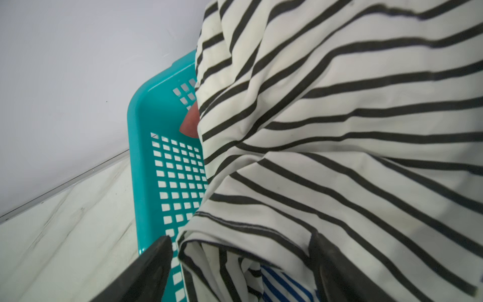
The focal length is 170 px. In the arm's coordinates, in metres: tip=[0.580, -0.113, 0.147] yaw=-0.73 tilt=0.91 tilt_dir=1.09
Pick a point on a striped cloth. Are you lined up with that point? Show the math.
Striped cloth: at (339, 89)
Where the gripper would land if it went straight down: (267, 232)
Gap right in the picture ≈ 0.064 m
Gap up in the picture ≈ 0.073 m
Picture right, in the arm's axes = (cos(yaw), sin(yaw)) = (cos(-0.73), sin(-0.73)) = (0.745, -0.667)
Picture up, in the arm's axes = (-sin(yaw), cos(yaw)) = (0.667, 0.745)
Move = gap right × picture right + gap up × picture up = 0.064 × (0.745, -0.667) + 0.073 × (0.667, 0.745) = (0.096, 0.012) m
Target = tip + move = (0.580, -0.113) + (0.096, 0.012) = (0.676, -0.101) m
Length of the move = √(0.096² + 0.012²) = 0.097 m
Lined up (within 0.02 m)? 0.097 ≥ 0.02, so no
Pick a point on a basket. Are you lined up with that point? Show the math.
Basket: at (170, 184)
Where the gripper would land if it went straight down: (267, 232)
Gap right in the picture ≈ -0.081 m
Gap up in the picture ≈ 0.043 m
Picture right, in the arm's axes = (cos(yaw), sin(yaw)) = (cos(-0.73), sin(-0.73)) = (0.745, -0.667)
Picture up, in the arm's axes = (-sin(yaw), cos(yaw)) = (0.667, 0.745)
Move = gap right × picture right + gap up × picture up = -0.081 × (0.745, -0.667) + 0.043 × (0.667, 0.745) = (-0.032, 0.086) m
Target = tip + move = (0.580, -0.113) + (-0.032, 0.086) = (0.548, -0.027) m
Length of the move = √((-0.032)² + 0.086²) = 0.092 m
Lined up (within 0.02 m)? 0.092 ≥ 0.02, so no
